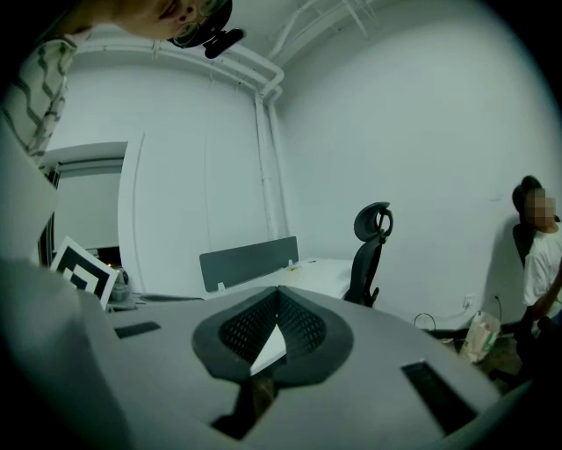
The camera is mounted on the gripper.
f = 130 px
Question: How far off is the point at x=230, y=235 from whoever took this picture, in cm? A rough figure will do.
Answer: 98

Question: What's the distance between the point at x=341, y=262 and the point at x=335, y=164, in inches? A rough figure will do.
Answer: 33

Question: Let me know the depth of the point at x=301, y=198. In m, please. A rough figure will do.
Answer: 1.31

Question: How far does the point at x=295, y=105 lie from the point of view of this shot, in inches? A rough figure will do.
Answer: 50

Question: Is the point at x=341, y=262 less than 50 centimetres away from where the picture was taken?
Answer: Nope

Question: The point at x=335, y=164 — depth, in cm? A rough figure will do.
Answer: 106

